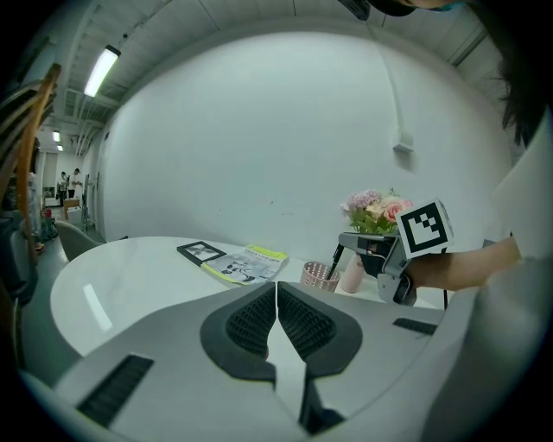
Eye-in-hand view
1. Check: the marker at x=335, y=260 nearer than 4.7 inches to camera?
no
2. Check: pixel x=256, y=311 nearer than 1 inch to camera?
no
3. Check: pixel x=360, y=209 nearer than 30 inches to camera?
yes
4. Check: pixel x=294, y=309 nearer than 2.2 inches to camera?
no
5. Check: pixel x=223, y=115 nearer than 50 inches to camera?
yes
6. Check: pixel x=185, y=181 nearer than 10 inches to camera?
no
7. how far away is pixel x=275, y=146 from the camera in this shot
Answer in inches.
20.3
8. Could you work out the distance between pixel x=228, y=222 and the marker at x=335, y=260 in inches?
19.6
